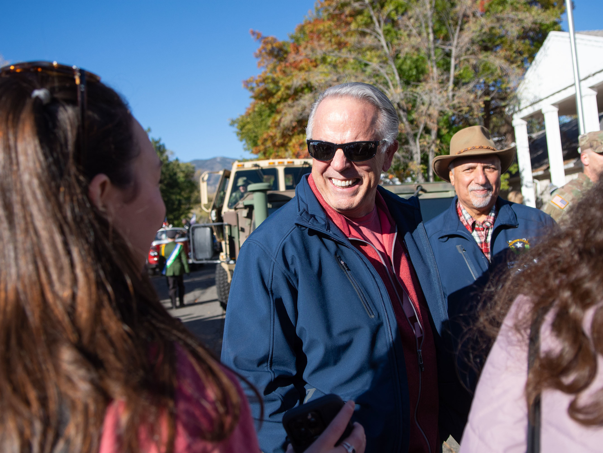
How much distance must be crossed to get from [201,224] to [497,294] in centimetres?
460

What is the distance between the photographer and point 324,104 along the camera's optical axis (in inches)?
82.7

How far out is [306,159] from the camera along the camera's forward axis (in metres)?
7.43

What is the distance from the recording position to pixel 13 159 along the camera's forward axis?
75 centimetres

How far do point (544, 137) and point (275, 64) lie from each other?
13.1 m

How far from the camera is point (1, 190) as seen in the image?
0.75m

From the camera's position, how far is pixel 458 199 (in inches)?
117

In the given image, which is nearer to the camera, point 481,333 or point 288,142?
point 481,333

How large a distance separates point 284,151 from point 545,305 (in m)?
16.7

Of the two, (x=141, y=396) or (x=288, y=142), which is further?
(x=288, y=142)

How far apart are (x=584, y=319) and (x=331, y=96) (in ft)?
5.12

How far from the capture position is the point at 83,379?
70cm

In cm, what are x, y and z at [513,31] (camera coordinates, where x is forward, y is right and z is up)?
(1250, 606, 557)

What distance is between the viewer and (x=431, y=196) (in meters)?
4.30

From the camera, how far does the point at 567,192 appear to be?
3916 millimetres

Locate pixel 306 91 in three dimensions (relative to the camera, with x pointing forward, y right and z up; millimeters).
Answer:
(15408, 170, 4698)

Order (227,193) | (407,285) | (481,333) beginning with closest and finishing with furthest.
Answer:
(481,333) → (407,285) → (227,193)

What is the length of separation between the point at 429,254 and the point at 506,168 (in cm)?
187

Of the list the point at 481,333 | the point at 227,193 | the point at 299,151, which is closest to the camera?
the point at 481,333

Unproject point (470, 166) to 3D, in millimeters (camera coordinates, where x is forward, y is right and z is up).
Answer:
(3033, 1168, 418)

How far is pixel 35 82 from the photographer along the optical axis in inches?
32.9

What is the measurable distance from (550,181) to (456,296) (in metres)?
14.8

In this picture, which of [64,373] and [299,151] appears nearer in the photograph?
[64,373]
